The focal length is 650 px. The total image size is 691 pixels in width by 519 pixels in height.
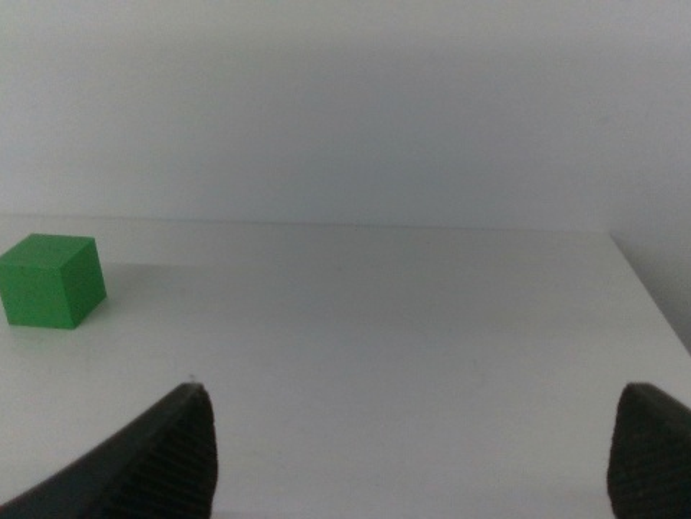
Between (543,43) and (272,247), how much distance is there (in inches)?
11.72

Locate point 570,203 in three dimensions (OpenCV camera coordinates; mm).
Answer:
(221, -54, 630)

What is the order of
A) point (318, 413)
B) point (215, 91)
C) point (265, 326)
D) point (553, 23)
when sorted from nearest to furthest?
point (318, 413)
point (265, 326)
point (553, 23)
point (215, 91)

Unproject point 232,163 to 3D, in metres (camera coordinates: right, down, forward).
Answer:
(-0.108, -0.092, 0.631)

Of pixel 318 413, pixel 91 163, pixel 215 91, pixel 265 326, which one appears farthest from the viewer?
pixel 91 163

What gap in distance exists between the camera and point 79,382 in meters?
0.42

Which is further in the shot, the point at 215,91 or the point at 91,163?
the point at 91,163

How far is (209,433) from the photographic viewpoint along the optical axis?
11.3 cm

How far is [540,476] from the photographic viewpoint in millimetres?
356

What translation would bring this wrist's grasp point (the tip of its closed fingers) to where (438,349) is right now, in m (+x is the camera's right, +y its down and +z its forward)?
(0.053, 0.032, 0.341)

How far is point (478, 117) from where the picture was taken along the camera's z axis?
1.948 ft

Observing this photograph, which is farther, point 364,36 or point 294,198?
point 294,198

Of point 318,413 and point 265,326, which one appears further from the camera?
point 265,326

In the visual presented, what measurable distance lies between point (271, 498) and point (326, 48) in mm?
385

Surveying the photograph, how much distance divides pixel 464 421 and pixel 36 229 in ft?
1.44

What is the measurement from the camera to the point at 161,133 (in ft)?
2.04

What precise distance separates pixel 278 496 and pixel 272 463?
23 mm

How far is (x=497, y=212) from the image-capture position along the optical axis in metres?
0.64

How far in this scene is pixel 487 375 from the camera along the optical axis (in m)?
0.43

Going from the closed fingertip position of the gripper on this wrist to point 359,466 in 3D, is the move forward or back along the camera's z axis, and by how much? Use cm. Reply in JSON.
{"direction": "forward", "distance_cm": 24.3}

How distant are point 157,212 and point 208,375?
27.5 cm

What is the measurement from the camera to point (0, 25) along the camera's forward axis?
0.59 meters

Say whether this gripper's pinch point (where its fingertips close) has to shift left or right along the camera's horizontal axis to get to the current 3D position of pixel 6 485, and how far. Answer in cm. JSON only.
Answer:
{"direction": "left", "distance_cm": 18.7}

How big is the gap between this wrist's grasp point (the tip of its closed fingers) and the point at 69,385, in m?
0.36

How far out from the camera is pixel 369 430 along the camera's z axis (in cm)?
38.6

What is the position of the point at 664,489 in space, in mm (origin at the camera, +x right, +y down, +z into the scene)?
(48, 35, 96)

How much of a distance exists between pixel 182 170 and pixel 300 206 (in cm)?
11.7
